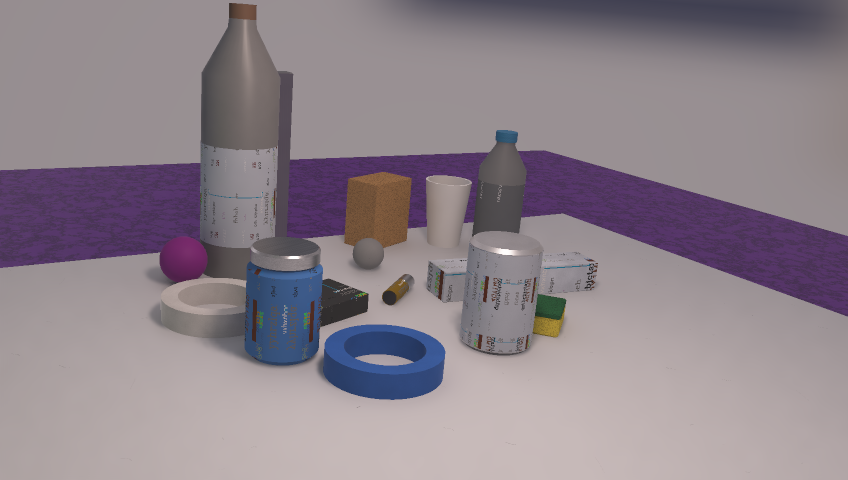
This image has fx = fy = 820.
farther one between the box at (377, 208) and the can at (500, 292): The box
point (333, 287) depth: 90.0 cm
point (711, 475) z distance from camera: 63.2 cm
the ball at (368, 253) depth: 101.6 cm
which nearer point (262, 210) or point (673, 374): Point (673, 374)
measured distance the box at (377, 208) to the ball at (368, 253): 10.2 cm
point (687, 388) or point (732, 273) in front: Point (687, 388)
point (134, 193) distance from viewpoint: 458.3 cm
